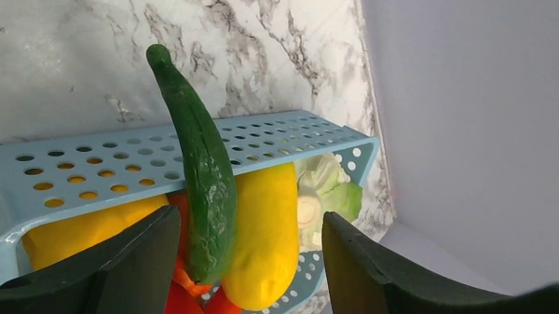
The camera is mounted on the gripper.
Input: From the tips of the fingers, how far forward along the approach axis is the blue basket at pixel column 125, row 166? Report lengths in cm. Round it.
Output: approximately 5 centimetres
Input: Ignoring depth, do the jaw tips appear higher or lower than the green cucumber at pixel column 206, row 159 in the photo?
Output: lower
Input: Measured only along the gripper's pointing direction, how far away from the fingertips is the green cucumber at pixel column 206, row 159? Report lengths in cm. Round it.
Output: approximately 4 centimetres
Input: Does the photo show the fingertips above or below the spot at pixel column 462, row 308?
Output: above
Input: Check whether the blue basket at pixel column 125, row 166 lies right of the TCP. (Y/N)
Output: N
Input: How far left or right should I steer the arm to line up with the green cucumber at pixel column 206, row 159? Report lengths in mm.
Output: 21 millimetres to the left
